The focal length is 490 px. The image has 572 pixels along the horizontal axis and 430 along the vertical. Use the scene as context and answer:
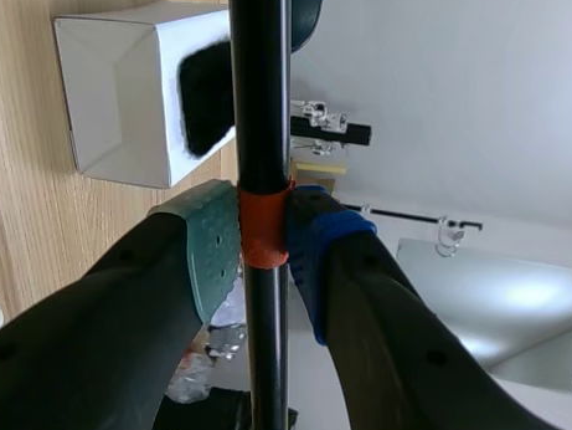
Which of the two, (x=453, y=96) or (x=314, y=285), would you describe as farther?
(x=453, y=96)

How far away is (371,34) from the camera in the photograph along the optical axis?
5.602 feet

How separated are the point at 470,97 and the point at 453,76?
0.400 ft

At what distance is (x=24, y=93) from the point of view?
31.0 centimetres

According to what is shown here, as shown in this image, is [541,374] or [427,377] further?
[541,374]

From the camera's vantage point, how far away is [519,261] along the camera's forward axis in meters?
2.375

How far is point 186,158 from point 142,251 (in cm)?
28.1

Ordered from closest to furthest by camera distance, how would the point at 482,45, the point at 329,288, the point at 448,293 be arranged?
the point at 329,288
the point at 482,45
the point at 448,293

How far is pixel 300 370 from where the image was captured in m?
2.363

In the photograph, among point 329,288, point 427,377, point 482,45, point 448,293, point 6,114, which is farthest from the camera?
point 448,293

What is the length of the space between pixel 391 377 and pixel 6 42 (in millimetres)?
313

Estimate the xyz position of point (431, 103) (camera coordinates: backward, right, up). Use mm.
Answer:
(-1895, 581, 444)

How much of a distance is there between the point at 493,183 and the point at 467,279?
1.672 ft

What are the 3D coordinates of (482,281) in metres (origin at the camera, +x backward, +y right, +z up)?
(-2.393, 0.978, -0.331)

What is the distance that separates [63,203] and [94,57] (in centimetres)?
11.2

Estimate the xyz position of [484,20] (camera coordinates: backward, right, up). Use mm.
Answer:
(-1532, 655, 641)

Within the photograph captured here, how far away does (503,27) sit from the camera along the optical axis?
1535 mm

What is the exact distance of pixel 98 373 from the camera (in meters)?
0.067

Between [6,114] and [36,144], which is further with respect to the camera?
[36,144]

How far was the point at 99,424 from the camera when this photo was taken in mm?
63

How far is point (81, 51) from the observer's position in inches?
12.63

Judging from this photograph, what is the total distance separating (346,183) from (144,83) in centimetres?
233.6

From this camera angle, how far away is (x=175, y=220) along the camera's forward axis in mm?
97
